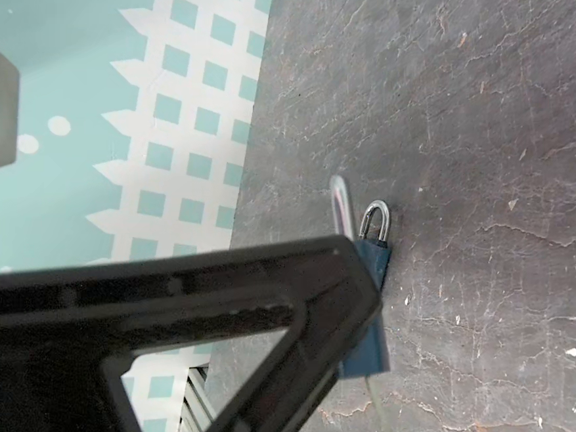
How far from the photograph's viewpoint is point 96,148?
2.123 feet

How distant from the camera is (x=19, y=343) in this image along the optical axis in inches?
3.42

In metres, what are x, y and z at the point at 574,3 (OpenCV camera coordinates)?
(0.138, -0.098, 0.194)

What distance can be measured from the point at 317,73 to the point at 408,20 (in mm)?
145

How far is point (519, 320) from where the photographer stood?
0.193 metres

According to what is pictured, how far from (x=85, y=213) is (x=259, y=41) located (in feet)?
1.056

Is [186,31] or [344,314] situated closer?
[344,314]

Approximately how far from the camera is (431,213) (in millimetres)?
267

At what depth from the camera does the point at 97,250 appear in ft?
2.152

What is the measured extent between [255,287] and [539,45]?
0.208 m

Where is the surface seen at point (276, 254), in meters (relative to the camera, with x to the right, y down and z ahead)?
(-0.001, 0.007, 0.084)

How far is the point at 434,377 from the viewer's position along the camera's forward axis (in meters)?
0.240

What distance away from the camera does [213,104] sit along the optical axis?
27.18 inches

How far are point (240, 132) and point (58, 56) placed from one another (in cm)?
21.6

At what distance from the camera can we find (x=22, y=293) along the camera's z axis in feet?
0.269

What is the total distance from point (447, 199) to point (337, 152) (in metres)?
0.153

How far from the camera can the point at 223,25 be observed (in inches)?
27.09

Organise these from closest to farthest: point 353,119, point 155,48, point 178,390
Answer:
point 353,119 → point 155,48 → point 178,390

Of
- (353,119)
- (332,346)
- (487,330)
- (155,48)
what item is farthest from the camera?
(155,48)

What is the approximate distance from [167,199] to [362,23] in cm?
39.0

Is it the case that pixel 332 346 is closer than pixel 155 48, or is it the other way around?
pixel 332 346

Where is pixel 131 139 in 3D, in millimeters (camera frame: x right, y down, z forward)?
(-188, -89, 660)

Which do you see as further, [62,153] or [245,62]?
[245,62]
